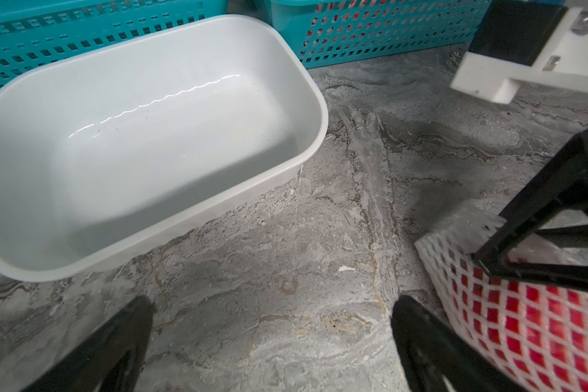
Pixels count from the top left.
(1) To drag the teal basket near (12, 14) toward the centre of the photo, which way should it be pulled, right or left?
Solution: right
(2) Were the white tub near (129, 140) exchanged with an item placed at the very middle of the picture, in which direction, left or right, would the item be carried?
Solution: left
